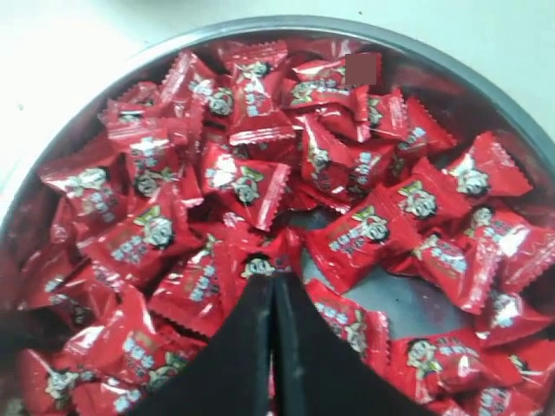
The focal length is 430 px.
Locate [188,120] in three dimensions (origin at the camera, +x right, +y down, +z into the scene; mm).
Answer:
(-38, -31, 188)

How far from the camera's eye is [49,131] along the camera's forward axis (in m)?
0.185

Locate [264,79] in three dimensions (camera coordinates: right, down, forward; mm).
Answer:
(-5, -47, 183)

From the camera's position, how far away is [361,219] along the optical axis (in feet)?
0.591

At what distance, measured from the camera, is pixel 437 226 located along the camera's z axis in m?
0.182

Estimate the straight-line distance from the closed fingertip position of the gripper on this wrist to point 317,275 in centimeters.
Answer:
7.1

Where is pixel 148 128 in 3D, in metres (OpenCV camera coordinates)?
(-0.053, -0.026, 0.180)

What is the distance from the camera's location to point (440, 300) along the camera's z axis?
181 mm

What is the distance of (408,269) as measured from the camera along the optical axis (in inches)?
7.03

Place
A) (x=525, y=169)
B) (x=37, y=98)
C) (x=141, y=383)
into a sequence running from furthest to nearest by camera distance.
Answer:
(x=37, y=98) > (x=525, y=169) > (x=141, y=383)

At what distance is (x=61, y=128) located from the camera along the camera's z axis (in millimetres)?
186

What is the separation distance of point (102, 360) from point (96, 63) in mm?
166

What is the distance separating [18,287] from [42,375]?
36 mm

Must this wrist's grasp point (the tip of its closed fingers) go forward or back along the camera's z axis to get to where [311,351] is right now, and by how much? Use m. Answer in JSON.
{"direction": "back", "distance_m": 0.043}

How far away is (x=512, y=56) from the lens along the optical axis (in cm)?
22.6

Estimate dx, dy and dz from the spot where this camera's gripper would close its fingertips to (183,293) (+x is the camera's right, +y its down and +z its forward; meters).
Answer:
(-0.034, 0.007, 0.040)

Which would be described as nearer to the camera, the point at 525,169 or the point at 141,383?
the point at 141,383

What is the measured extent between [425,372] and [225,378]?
0.114 m

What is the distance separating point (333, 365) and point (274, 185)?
0.114 meters

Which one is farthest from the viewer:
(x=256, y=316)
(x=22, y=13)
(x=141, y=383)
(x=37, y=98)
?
(x=22, y=13)

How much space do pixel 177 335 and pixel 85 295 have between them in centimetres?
4.2

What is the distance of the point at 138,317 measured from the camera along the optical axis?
0.510 ft

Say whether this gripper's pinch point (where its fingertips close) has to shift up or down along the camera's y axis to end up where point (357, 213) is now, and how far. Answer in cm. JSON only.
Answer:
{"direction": "up", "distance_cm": 2.2}

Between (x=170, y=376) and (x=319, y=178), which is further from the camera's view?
(x=319, y=178)

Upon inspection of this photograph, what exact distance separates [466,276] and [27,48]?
0.262 m

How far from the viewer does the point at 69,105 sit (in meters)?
0.189
